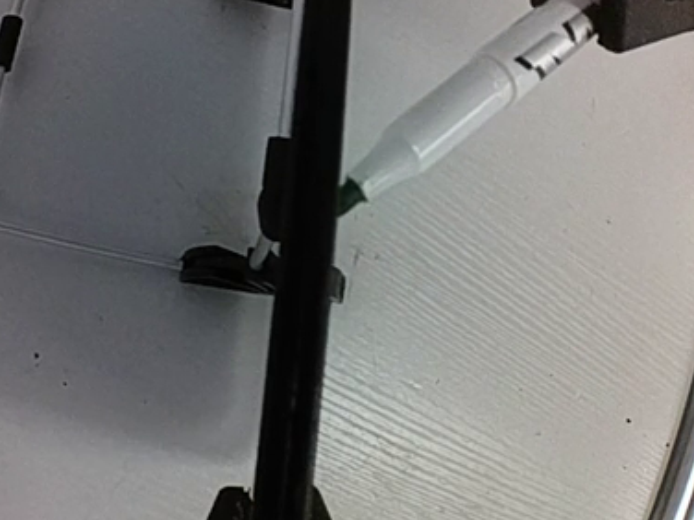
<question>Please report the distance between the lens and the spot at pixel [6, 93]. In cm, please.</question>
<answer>25.9 cm.</answer>
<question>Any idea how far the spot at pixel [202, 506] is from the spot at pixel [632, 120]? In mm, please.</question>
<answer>363 mm.</answer>
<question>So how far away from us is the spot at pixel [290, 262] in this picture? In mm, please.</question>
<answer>68 mm.</answer>
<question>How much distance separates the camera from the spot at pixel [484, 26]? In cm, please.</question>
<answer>37.1 cm.</answer>
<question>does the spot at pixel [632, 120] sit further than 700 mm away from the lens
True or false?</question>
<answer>False.</answer>
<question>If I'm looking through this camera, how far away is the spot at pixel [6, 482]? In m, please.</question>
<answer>0.230 m.</answer>
